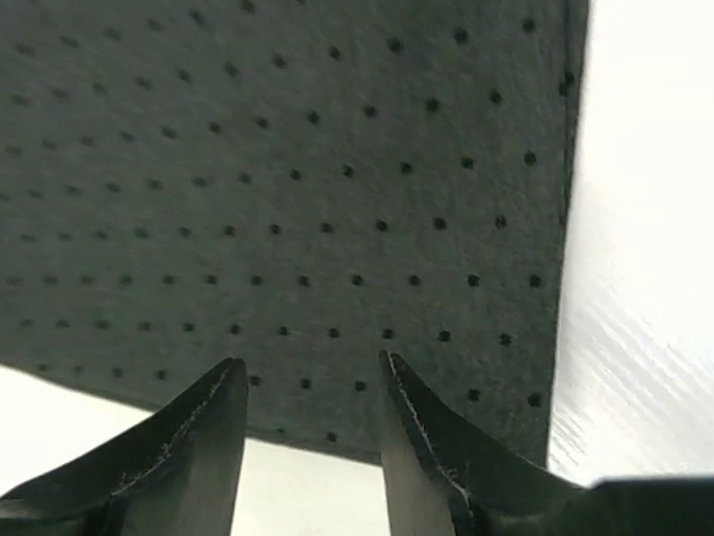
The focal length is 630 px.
1. If you measured straight from the spot at x=133, y=484 to the spot at x=668, y=26 with a ruler, what would you get?
(1) 40.0 cm (2) 19.4 cm (3) 27.9 cm (4) 57.3 cm
2
2. the spot at x=3, y=182 vs the spot at x=447, y=437, which is further away
(1) the spot at x=447, y=437 (2) the spot at x=3, y=182
2
3. Any idea how far the spot at x=302, y=243 is from the spot at x=447, y=437?
(1) 15.8 cm (2) 4.7 cm (3) 8.7 cm
1
4. Who's farther from the camera here, the spot at x=220, y=434 or the spot at x=668, y=26?
(1) the spot at x=220, y=434 (2) the spot at x=668, y=26
2
5. How distant is the spot at x=220, y=434 from the spot at x=278, y=278?
(1) 14.0 cm (2) 32.0 cm (3) 21.2 cm (4) 48.3 cm
1
